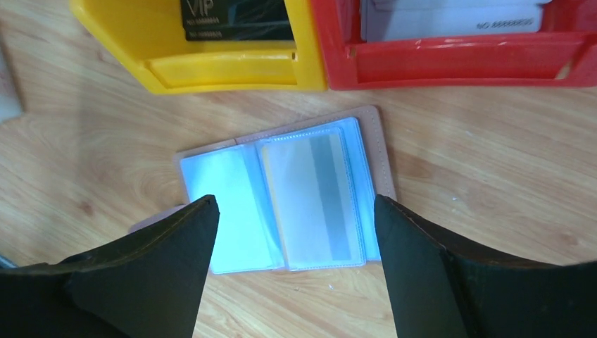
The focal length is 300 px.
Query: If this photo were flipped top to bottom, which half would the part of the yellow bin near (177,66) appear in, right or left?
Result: left
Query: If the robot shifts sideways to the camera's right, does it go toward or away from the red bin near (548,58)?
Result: toward
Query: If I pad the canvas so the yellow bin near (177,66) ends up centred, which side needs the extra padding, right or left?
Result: left
